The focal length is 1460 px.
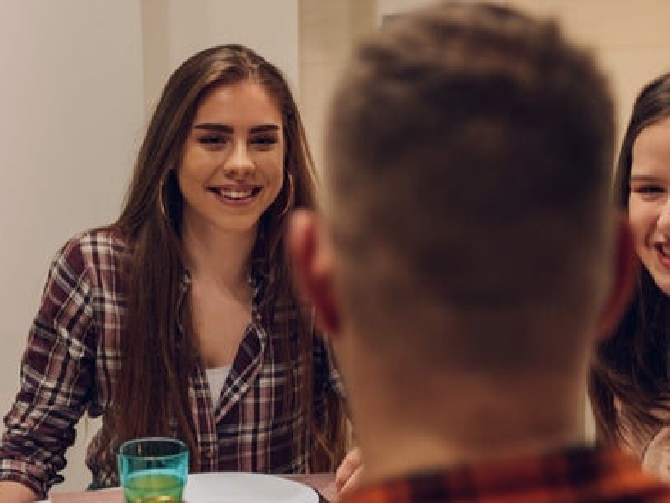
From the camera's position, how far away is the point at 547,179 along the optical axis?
66 centimetres

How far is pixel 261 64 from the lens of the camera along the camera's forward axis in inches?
95.0

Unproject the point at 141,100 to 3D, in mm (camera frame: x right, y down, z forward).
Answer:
(-437, -339, 3326)

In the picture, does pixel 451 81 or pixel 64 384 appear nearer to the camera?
pixel 451 81

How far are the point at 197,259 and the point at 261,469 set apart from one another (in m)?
0.37

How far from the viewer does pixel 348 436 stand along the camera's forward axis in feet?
8.06

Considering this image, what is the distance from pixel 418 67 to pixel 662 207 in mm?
1089

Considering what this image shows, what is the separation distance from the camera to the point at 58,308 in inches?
92.7

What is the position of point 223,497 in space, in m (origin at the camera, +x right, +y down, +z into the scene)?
(-0.15, 0.32, 1.90)

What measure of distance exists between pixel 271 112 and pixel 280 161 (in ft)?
0.27

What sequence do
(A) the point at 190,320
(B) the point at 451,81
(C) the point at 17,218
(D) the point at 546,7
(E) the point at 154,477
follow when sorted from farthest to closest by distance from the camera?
(D) the point at 546,7, (C) the point at 17,218, (A) the point at 190,320, (E) the point at 154,477, (B) the point at 451,81

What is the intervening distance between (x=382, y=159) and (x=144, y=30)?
2.88 m

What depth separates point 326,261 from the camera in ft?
2.34

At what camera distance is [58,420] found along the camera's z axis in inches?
91.5

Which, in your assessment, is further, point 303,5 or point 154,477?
point 303,5

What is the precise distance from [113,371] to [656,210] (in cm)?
99

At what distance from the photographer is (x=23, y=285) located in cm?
333

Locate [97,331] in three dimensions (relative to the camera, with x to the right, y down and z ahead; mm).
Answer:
(-383, 129, 2341)

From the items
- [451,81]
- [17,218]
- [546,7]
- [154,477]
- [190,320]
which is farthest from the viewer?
[546,7]

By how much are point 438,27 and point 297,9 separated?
301 cm

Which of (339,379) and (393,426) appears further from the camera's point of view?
(339,379)

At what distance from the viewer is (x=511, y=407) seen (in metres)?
0.68

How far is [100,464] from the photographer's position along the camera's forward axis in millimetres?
2301
